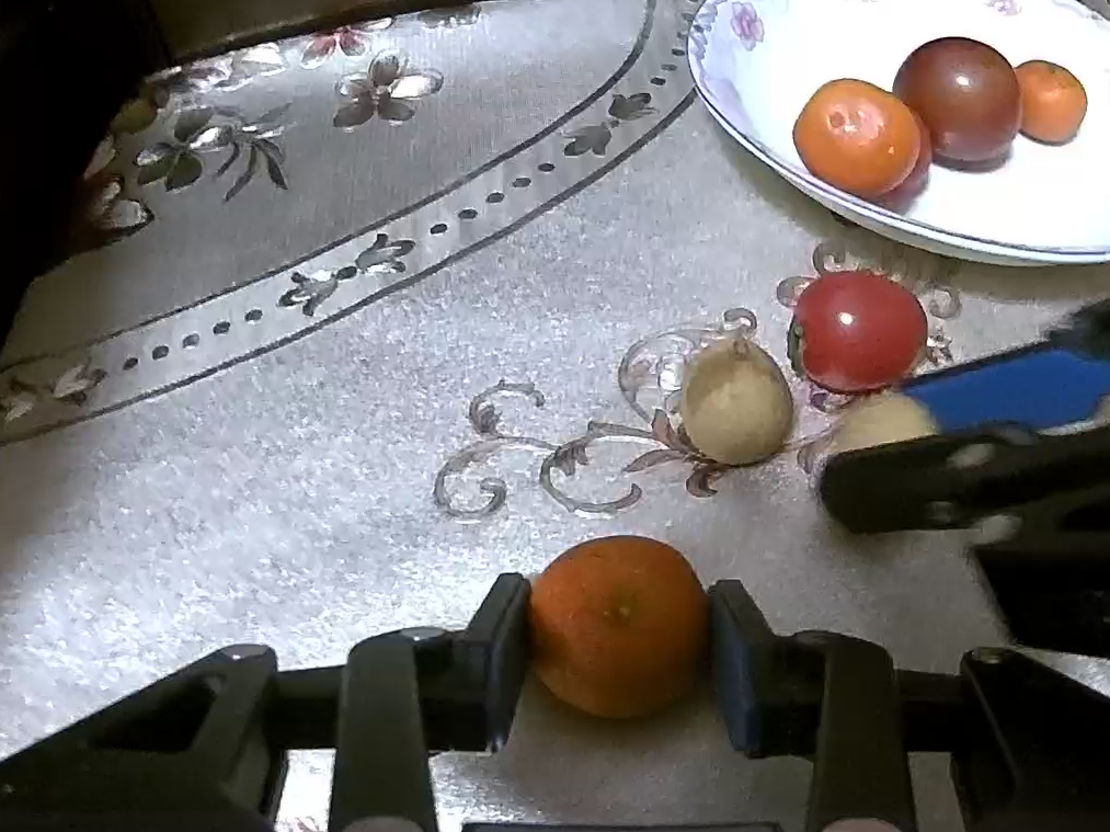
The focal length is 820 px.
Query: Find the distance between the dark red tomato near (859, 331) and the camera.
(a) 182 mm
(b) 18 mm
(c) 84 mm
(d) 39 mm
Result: (a) 182 mm
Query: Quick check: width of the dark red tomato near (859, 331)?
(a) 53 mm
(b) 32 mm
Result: (b) 32 mm
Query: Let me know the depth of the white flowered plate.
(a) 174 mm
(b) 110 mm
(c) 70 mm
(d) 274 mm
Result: (d) 274 mm
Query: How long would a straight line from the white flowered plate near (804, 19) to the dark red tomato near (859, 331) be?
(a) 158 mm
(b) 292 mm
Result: (a) 158 mm
